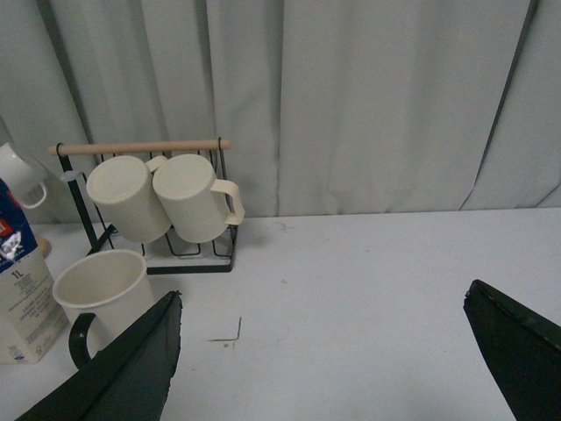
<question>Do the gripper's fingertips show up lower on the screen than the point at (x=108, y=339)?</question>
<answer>no</answer>
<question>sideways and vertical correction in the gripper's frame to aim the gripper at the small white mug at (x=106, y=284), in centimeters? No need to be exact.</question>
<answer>22 cm left and 21 cm down</answer>
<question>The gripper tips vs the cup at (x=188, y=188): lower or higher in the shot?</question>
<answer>lower</answer>
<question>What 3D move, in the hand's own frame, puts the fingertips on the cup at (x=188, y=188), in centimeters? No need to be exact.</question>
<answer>12 cm left, 11 cm down and 29 cm forward</answer>
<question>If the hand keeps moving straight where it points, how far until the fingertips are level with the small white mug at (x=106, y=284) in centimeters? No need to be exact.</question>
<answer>24 cm</answer>
